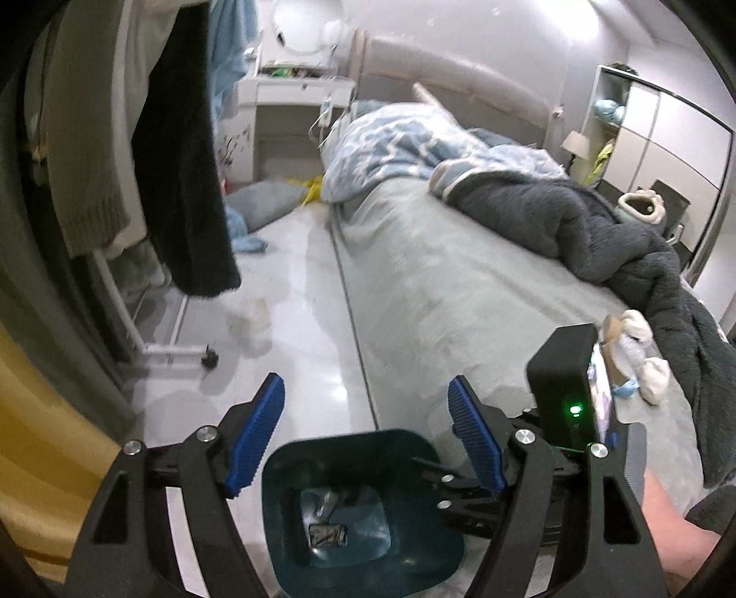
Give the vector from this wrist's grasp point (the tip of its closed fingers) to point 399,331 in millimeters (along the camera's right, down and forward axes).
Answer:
(54, 9, 317)

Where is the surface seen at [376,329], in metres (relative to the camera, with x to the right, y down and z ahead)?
(0.021, 0.048, 0.551)

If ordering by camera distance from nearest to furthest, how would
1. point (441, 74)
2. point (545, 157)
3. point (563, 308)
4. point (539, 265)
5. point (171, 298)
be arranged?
1. point (563, 308)
2. point (539, 265)
3. point (171, 298)
4. point (441, 74)
5. point (545, 157)

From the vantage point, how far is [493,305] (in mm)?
323

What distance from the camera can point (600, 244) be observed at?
15.51 inches

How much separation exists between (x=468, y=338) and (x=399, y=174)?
490 millimetres

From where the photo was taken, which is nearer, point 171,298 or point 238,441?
point 238,441

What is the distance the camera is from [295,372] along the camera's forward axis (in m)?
0.695

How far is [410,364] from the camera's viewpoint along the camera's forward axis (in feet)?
1.319

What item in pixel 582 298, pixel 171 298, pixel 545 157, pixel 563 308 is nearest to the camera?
pixel 563 308

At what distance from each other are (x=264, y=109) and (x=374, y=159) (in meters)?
1.076

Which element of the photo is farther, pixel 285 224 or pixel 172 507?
pixel 285 224

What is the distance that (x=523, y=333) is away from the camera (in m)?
0.287

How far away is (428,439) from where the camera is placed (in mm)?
334

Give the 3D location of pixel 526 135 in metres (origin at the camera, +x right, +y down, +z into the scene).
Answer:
(1.163, -1.229, 1.532)

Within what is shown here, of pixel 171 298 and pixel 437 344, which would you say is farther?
pixel 171 298

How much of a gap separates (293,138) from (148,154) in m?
1.438

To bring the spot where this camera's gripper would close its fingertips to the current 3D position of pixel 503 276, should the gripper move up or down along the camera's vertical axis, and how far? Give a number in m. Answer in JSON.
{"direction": "up", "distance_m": 0.073}

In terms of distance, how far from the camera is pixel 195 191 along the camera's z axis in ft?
1.083

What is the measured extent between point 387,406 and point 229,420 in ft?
1.426

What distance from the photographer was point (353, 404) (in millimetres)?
659

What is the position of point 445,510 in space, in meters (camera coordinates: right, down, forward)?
(0.046, 0.117, 0.125)

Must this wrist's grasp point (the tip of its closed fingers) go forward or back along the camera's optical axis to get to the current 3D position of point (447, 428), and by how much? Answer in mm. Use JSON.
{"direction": "forward", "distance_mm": 168}

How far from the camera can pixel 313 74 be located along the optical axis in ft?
3.813

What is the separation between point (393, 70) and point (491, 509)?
1.774m

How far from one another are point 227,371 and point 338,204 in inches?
26.99

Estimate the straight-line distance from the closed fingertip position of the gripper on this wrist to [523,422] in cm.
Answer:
15.5
